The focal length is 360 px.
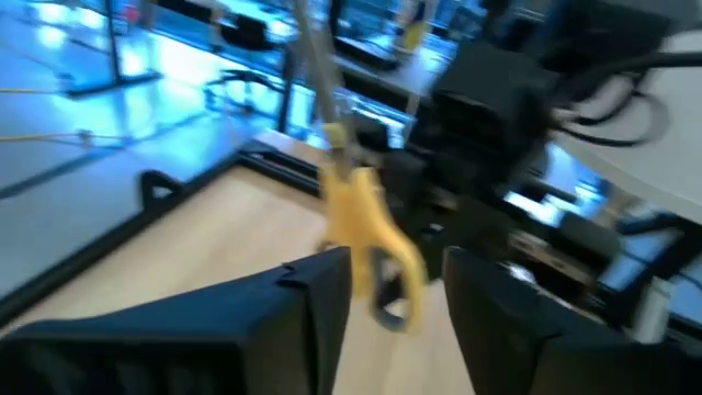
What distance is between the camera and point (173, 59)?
322.8cm

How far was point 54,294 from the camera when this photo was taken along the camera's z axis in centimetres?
39.5

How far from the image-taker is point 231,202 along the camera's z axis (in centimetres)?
59.9

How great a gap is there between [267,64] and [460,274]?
3334 mm

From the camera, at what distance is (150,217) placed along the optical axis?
0.51 m

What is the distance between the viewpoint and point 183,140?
226.2 cm

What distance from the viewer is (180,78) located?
2.98 meters

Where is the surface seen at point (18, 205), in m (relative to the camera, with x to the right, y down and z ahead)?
(-1.470, 0.021, 1.536)

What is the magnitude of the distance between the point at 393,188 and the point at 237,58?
3.37m

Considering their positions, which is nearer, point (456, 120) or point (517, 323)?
point (517, 323)

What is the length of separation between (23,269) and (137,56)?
7.808ft

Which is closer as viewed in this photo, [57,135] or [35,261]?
[35,261]

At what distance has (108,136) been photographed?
6.859 ft

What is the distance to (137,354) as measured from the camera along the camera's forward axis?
0.116 ft

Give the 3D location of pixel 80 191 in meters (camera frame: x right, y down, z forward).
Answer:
(-1.318, -0.046, 1.691)

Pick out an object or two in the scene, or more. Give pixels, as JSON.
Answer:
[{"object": "scissors", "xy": [362, 225]}]

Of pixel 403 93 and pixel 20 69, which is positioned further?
pixel 20 69

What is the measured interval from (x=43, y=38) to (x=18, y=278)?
261.2cm
